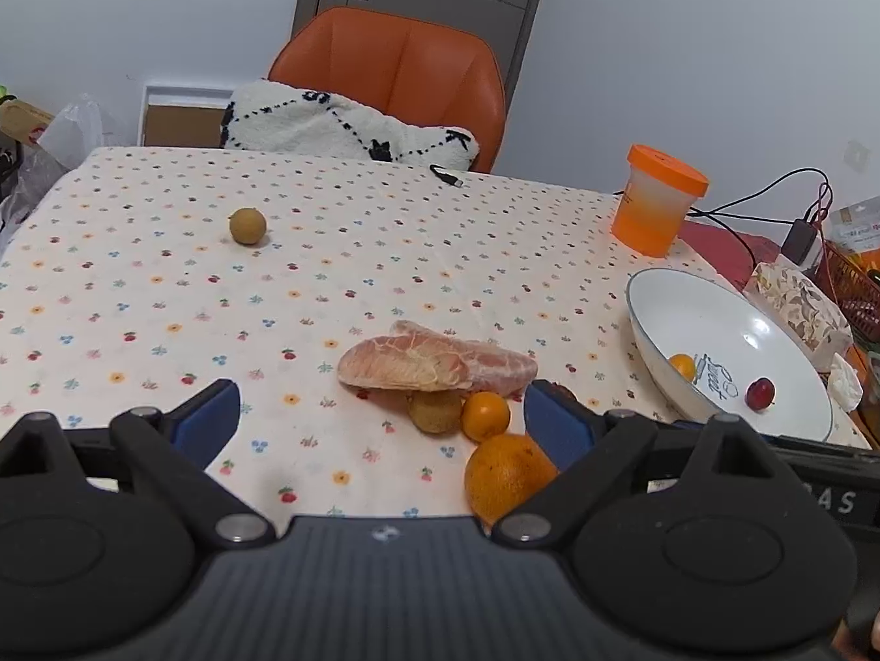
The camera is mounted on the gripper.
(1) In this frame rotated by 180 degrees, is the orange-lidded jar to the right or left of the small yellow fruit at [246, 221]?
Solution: left
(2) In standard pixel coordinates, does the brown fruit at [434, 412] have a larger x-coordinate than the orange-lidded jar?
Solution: no
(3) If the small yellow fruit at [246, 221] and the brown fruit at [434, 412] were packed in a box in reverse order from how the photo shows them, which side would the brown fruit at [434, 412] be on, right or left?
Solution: left
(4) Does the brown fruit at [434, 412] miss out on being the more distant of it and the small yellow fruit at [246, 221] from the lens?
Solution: yes
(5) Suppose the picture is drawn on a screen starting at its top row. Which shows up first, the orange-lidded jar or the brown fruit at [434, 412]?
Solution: the orange-lidded jar
